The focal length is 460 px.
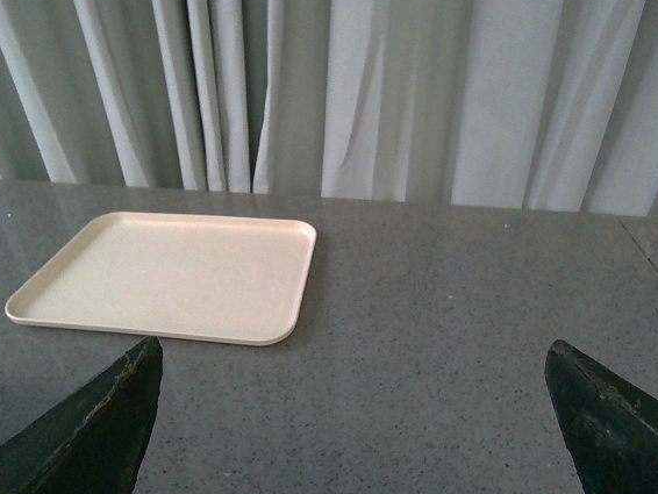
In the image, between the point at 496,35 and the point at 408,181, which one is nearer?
the point at 496,35

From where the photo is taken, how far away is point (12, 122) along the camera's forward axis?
28.89 inches

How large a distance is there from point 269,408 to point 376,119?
0.386 m

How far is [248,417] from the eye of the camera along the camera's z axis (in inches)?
14.39

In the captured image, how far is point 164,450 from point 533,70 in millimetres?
543

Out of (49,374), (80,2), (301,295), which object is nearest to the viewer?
(49,374)

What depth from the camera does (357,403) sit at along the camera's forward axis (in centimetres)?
37.8

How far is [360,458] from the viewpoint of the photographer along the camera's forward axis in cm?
33.6

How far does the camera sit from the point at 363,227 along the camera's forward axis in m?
0.625

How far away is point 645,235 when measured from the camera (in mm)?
610

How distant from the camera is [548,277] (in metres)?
0.529

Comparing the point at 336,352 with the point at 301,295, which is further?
the point at 301,295

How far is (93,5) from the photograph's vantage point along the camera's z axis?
580 mm

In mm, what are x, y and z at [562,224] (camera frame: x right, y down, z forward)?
(315, -30, 632)

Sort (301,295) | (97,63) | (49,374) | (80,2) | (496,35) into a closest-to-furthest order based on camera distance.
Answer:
(49,374) → (301,295) → (496,35) → (80,2) → (97,63)

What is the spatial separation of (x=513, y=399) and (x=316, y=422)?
163 millimetres

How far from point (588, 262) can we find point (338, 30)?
40.2cm

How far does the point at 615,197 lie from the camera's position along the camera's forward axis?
0.634 meters

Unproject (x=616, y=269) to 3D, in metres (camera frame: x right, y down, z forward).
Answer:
(0.335, 0.026, 0.543)

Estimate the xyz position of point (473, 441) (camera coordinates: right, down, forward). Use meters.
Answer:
(0.109, 0.147, 0.350)

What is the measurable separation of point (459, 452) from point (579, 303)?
9.48 inches

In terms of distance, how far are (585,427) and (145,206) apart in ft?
2.218

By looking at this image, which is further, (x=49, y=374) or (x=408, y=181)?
(x=408, y=181)
